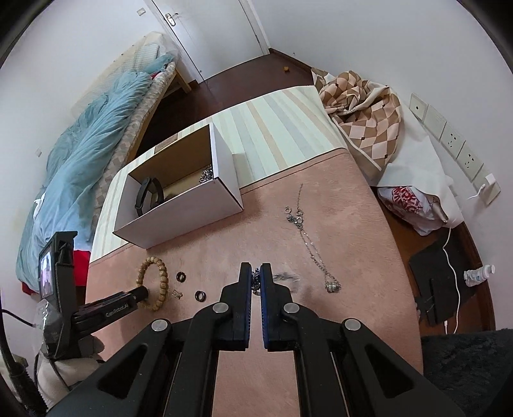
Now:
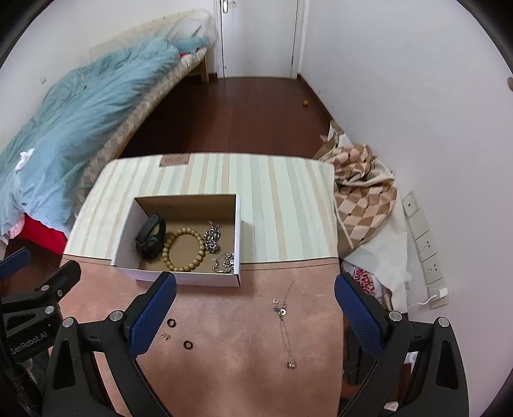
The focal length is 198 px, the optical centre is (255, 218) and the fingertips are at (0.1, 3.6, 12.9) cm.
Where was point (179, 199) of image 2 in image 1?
[164, 156]
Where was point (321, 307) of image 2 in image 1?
[344, 201]
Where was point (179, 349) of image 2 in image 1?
[192, 305]
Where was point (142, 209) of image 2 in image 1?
[136, 181]
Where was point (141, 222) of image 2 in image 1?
[137, 191]
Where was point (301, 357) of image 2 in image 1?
[343, 272]
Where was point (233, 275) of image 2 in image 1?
[214, 179]
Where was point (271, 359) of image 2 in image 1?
[303, 285]
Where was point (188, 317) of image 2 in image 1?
[196, 262]
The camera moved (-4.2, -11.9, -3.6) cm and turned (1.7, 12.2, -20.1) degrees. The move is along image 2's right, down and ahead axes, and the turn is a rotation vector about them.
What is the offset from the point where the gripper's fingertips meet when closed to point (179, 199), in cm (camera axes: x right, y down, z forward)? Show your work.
In image 1: (164, 156)
Lens distortion: too large to triangulate
Depth ~ 29.0 cm
Right of the camera ~ -11.8 cm
Down from the camera ~ -2.8 cm
From the fingertips = (right, down, depth) - fingertips = (-11.8, -2.8, 29.0) - (0.1, 3.6, 12.9) = (-11.9, -6.4, 16.1) cm
Between the fingers? no
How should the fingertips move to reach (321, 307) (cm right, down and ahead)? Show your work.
In image 1: (344, 201)
Lens distortion: too large to triangulate
Depth ~ 26.6 cm
Right of the camera ~ 10.0 cm
Down from the camera ~ 13.4 cm
From the fingertips = (right, down, depth) - fingertips = (10.0, 13.4, 26.6) - (0.1, 3.6, 12.9) = (9.9, 9.8, 13.7) cm
Between the fingers? no
